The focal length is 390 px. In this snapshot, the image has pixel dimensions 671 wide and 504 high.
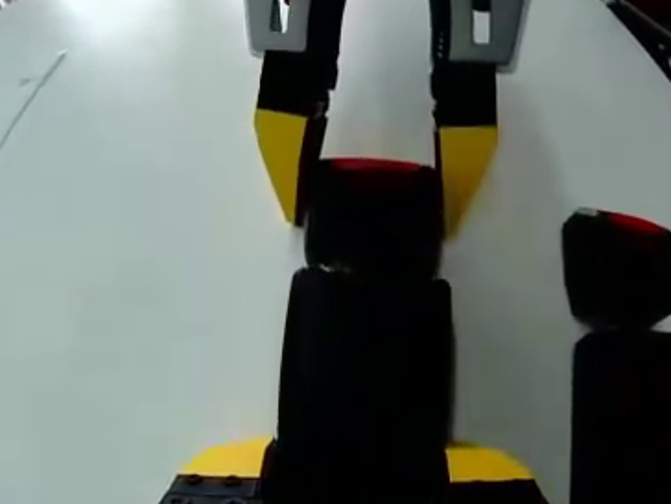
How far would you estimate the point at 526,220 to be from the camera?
17.0 cm

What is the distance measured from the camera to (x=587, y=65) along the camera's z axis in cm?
23.6

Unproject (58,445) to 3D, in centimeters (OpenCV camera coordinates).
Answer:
(-12.7, 8.7, 12.8)

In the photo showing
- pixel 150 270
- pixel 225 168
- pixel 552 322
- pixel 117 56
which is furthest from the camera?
pixel 117 56

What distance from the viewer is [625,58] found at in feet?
0.814

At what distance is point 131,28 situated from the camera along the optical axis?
0.290m

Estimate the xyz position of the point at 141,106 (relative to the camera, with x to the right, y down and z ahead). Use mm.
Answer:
(-131, -97, 226)

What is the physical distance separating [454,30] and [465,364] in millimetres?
123

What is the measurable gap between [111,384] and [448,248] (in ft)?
0.523

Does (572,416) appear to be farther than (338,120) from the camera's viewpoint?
No

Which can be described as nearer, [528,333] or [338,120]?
[528,333]

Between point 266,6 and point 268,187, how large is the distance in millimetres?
87

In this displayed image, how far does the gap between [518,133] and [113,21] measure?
0.395 meters

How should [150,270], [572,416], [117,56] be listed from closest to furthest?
[572,416] → [150,270] → [117,56]

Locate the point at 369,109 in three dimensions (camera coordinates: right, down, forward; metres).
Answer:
(0.019, -0.079, 0.208)

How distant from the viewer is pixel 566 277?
0.475 feet

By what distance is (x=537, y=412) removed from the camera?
5.10 inches

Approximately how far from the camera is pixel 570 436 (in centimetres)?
12.3

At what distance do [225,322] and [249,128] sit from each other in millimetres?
110

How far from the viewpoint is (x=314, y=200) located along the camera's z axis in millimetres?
148

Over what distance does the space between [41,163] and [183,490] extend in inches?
9.74

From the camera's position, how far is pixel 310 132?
14.2cm
